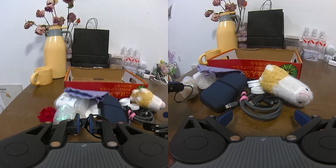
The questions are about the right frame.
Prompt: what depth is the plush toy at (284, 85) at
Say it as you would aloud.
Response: eighteen centimetres

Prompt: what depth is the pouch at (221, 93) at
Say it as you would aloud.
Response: twenty centimetres

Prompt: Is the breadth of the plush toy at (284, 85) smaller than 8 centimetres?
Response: yep

